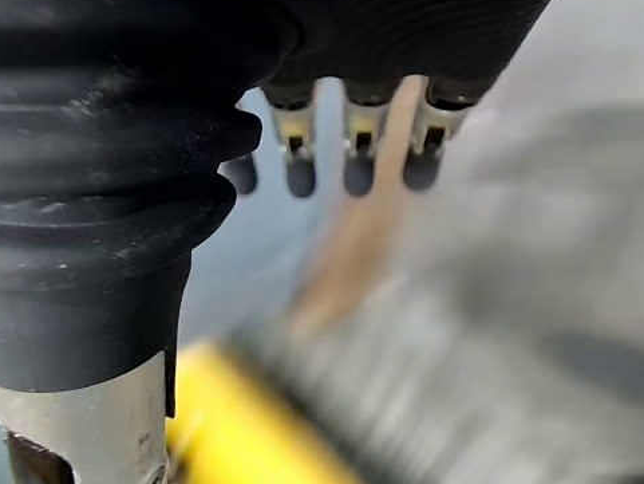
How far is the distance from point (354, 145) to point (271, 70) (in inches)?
3.81

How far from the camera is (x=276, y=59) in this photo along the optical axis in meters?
0.06

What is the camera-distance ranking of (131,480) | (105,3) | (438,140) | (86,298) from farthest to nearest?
(438,140), (131,480), (86,298), (105,3)

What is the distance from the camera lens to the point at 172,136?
5.4 centimetres

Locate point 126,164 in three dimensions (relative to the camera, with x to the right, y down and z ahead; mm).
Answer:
(-26, -10, 52)

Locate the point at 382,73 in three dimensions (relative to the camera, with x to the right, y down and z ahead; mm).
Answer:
(14, -38, 91)

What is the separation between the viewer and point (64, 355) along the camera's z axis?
0.07 m

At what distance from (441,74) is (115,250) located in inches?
3.10

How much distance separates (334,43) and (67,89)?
2.06 inches

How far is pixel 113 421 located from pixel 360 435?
81.7cm

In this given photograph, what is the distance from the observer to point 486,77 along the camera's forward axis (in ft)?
0.32

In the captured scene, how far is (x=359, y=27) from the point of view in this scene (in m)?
0.07

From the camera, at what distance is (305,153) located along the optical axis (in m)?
0.16

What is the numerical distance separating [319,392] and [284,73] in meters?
0.83

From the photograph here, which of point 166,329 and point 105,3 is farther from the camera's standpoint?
point 166,329

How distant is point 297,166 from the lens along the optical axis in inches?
6.38

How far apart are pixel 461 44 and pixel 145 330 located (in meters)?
0.08

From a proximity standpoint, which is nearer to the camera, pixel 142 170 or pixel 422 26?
pixel 142 170

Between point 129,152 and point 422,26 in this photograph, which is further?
point 422,26

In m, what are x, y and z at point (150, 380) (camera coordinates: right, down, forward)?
(-0.034, 0.028, 0.080)

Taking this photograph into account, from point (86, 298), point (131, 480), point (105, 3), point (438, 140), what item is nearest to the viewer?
point (105, 3)

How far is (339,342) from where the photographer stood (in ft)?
2.59

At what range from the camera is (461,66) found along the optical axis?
9.0 cm
